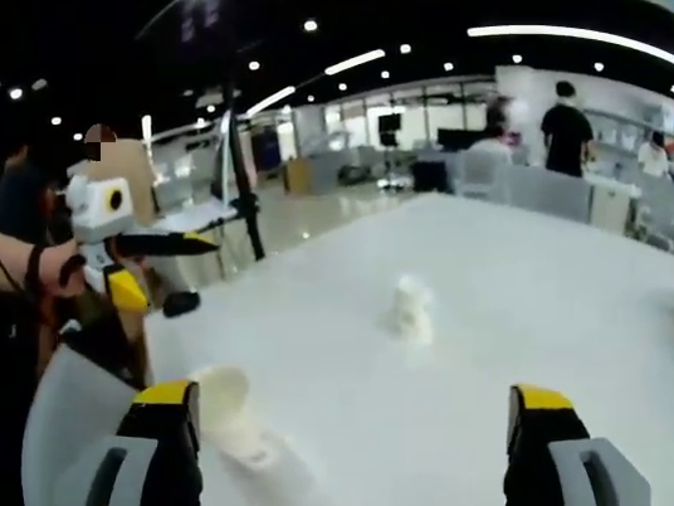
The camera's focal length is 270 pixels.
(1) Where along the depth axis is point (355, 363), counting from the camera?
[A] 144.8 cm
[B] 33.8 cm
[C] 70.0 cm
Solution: [B] 33.8 cm
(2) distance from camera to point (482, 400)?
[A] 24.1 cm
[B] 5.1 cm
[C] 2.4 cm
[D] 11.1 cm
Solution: [A] 24.1 cm
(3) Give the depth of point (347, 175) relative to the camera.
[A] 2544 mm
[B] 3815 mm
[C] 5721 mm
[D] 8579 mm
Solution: [C] 5721 mm
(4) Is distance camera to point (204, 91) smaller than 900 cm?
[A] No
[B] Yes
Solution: [B] Yes
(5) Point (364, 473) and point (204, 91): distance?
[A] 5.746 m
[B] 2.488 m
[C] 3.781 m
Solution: [A] 5.746 m
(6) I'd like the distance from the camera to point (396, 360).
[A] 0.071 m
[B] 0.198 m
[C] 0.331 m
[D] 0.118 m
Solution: [C] 0.331 m
